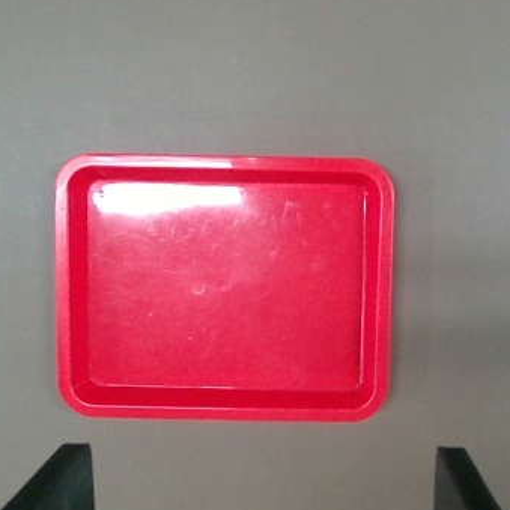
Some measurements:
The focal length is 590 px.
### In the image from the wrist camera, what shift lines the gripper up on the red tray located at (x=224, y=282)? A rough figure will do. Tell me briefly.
Adjust 7cm left and 0cm up.

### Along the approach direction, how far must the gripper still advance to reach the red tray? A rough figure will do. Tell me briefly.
44cm or so.

